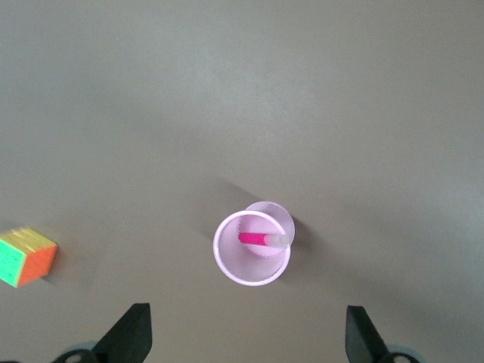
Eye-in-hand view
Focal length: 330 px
Quick one: fingertip distance to the slim pink marker (cm)?
24.4
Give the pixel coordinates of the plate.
plate not found
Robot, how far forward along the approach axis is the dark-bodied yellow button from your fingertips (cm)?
not found
